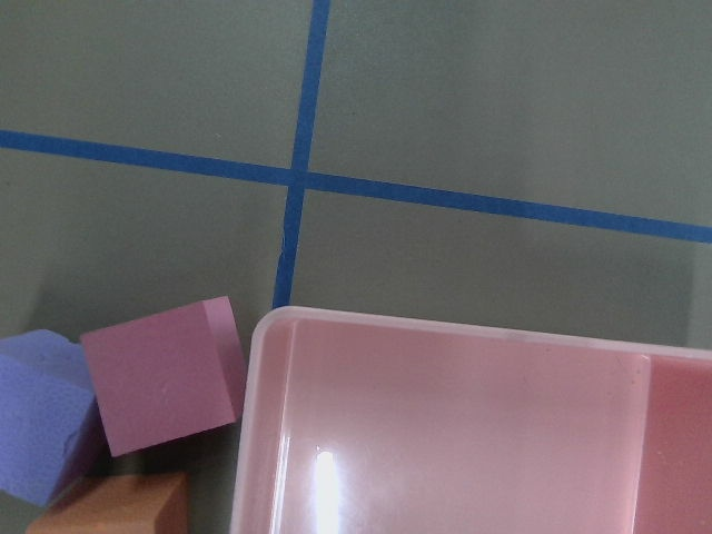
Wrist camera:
Report the depth value at pixel <492, 299>. -> 31.3 centimeters
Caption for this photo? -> Colored blocks beside a plastic container
For this image, determine the depth of the magenta cube @ <161, 373>. -> 24.4 centimeters
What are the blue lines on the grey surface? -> Strips of blue tape
Checking: how far is pixel <185, 456> from my camera right now? -> 30.1 centimeters
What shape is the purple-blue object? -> It is shaped like a cube.
What's the spatial distance between the magenta cube @ <161, 373> and pixel <184, 80>? -> 17.1 centimeters
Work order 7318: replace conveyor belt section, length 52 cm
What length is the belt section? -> 52 cm
